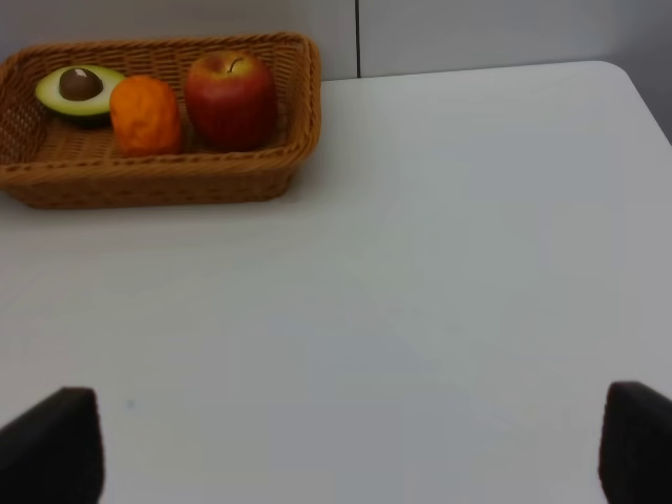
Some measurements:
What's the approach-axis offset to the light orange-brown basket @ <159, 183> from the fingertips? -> ~40.2 centimetres
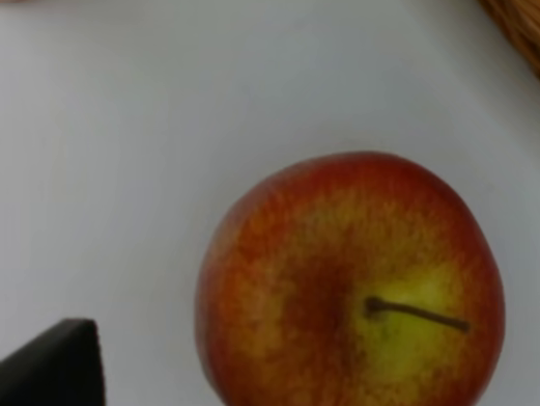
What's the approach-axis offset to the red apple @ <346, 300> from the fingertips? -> ~2.2 centimetres
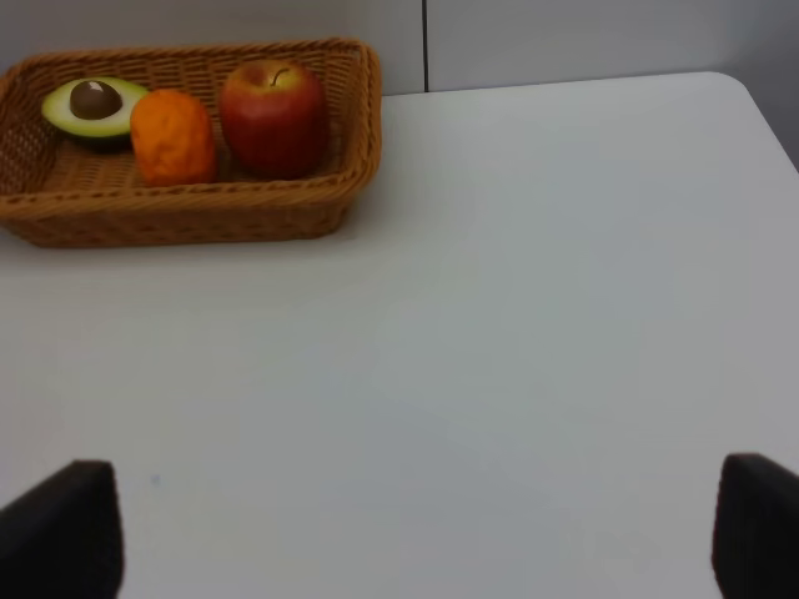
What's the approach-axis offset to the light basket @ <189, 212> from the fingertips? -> ~39.4 centimetres
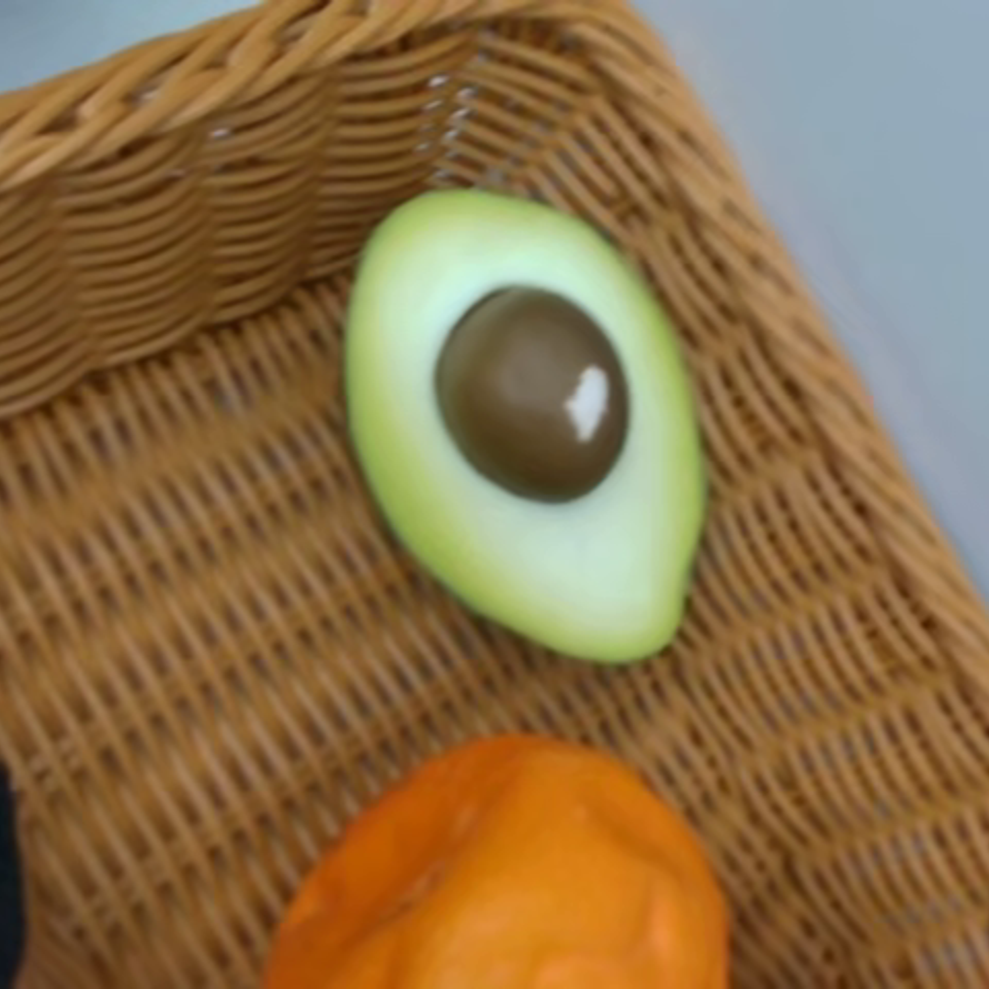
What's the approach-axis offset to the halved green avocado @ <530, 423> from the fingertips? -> ~9.0 centimetres
